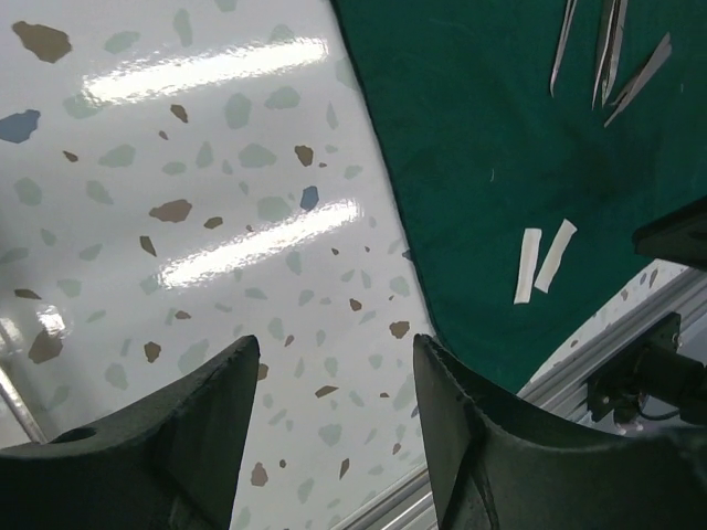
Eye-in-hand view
Operator: Along the viewing direction, how far away is pixel x=365, y=362?
Robot: 32.4 cm
Operator: depth of pixel x=676, y=38
Robot: 42.9 cm
Operator: What margin of depth does pixel x=312, y=99 have over pixel x=179, y=60?
Robot: 4.0 cm
Operator: Depth to pixel x=357, y=436, please.
Robot: 33.9 cm
Operator: Depth check: is pixel x=372, y=378 in front of pixel x=229, y=54 from the camera's point of view?
Robot: no
